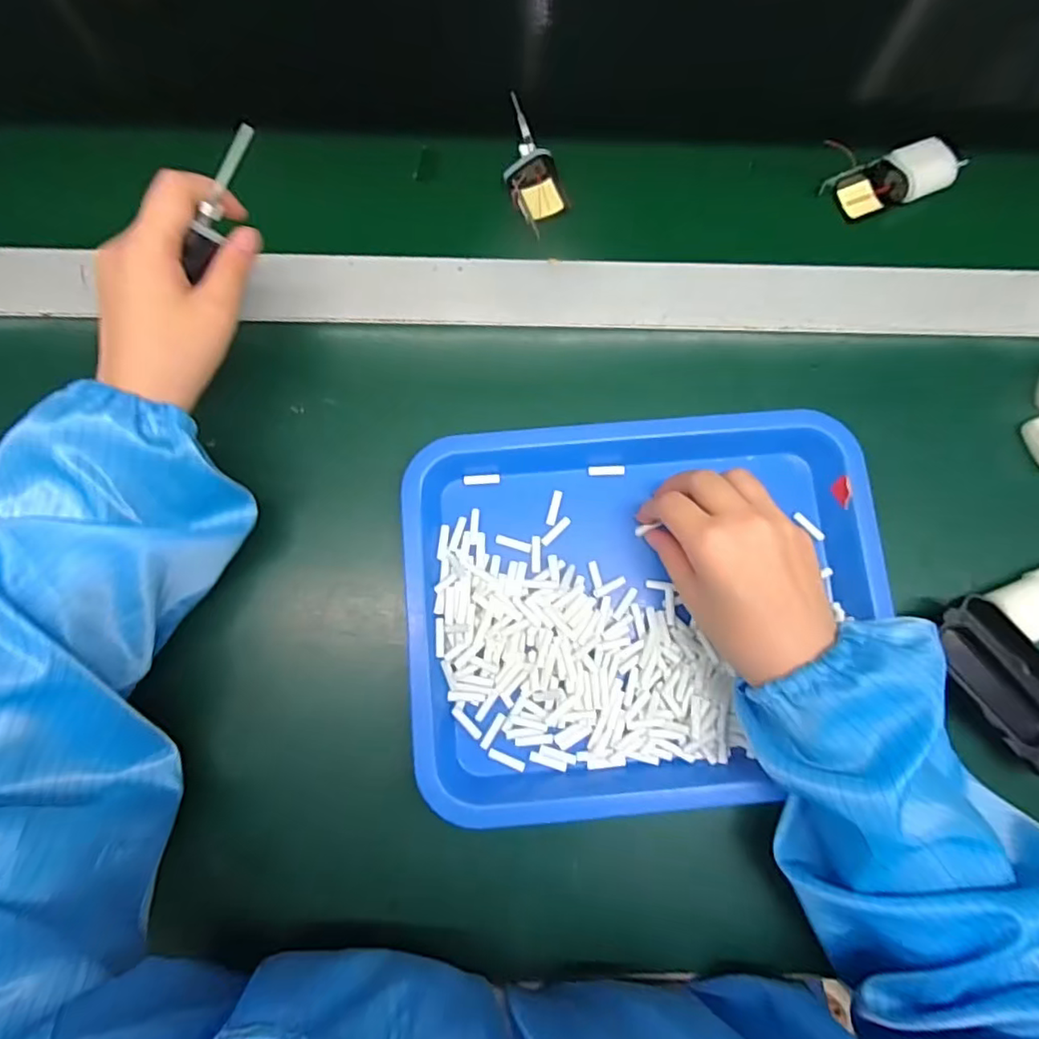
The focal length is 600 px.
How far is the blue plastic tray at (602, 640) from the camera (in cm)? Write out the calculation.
Edge pixels: (405, 613), (894, 613)
True size ≈ 29.7 cm
Size in pixels = 894 - 405 = 489 px
Depth = focal length · true size / size in pixels = 600 · 29.7 / 489 = 36.4 cm
